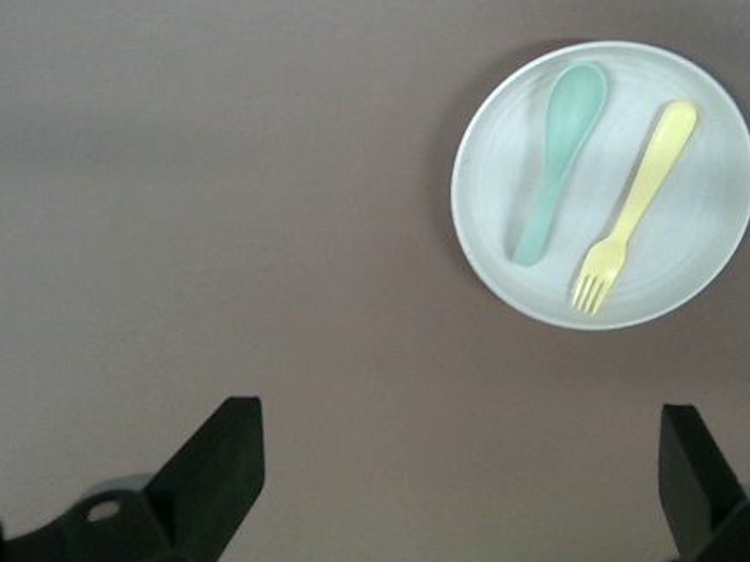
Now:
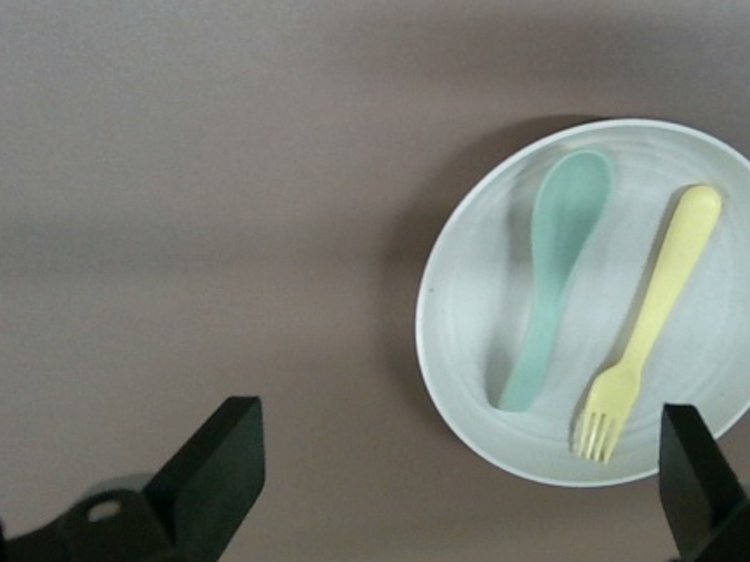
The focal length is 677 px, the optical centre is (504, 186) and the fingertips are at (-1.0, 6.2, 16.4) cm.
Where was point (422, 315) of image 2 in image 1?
[456, 181]
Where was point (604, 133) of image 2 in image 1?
[603, 51]
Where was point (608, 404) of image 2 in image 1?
[599, 269]
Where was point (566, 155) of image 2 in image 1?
[570, 66]
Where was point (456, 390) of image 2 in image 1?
[482, 244]
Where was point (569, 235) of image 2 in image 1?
[572, 132]
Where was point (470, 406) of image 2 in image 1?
[493, 258]
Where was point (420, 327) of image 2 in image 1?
[455, 191]
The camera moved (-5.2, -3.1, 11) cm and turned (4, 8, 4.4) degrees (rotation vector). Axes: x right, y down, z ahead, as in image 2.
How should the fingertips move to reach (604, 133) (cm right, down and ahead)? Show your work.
In image 1: (603, 51)
Lens distortion: small
Corrected for the turn = (603, 51) rotated by (-4, -8, -4.4) degrees = (499, 97)
Parallax in x = 499 - 604 = -105 px
Pixels from centre = 499 - 504 = -5 px
Depth = (focal length * move right - pixels from centre * move ahead) / parallax = (677 * (-5.2) - (-5) * 11) / (-105) = (-3520.4 - (-55)) / (-105) = -3465.4 / (-105) = 33.0 cm
Right of the camera = (x - centre x) * depth / focal length = (604 - 504) * 33.0 / 677 = 4.9 cm
Down from the camera = (y - centre y) * depth / focal length = (133 - 186) * 33.0 / 677 = -2.6 cm
Offset = (right, down, depth) - fingertips = (4.9, -2.6, 33.0) - (-1.0, 6.2, 16.4) = (5.9, -8.8, 16.6) cm
Is that point where the fingertips would close? no
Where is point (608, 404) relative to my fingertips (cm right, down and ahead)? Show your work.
In image 1: (599, 269)
Lens distortion: small
Corrected for the turn = (599, 269) rotated by (-4, -8, -4.4) degrees = (512, 312)
Parallax in x = 512 - 608 = -96 px
Pixels from centre = 512 - 504 = 8 px
Depth = (focal length * move right - pixels from centre * move ahead) / parallax = (677 * (-5.2) - 8 * 11) / (-96) = (-3520.4 - 88) / (-96) = -3608.4 / (-96) = 37.6 cm
Right of the camera = (x - centre x) * depth / focal length = (608 - 504) * 37.6 / 677 = 5.8 cm
Down from the camera = (y - centre y) * depth / focal length = (404 - 186) * 37.6 / 677 = 12.1 cm
Offset = (right, down, depth) - fingertips = (5.8, 12.1, 37.6) - (-1.0, 6.2, 16.4) = (6.8, 5.9, 21.2) cm
Is that point where the fingertips would close? no
